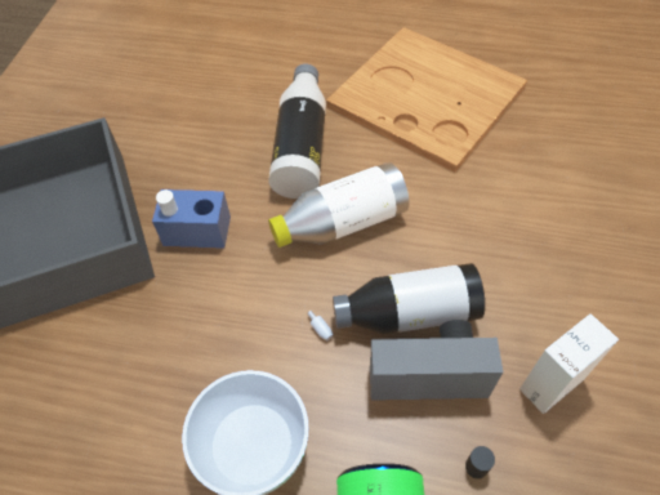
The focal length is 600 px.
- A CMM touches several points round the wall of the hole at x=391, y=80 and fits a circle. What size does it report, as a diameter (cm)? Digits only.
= 5.4
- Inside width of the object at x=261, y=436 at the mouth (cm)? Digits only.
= 9.3
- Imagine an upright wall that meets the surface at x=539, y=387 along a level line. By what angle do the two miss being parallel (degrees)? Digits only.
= 0
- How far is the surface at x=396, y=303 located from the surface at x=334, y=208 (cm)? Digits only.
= 11.8
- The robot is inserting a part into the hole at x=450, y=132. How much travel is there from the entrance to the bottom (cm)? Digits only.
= 0.7
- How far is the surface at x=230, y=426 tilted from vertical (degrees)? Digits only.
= 89
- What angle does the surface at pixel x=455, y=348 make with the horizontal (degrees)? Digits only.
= 0
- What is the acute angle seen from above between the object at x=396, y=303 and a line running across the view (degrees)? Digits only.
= 9
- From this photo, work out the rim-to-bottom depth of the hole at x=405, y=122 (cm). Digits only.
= 0.9
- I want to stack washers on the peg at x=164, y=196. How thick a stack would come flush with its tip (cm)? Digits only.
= 2.1
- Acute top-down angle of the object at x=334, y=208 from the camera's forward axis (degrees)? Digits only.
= 68
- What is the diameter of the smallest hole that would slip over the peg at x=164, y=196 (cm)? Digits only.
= 1.6
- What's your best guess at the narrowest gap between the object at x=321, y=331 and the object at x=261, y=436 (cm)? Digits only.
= 7.0
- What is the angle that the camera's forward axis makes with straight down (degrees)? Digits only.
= 34
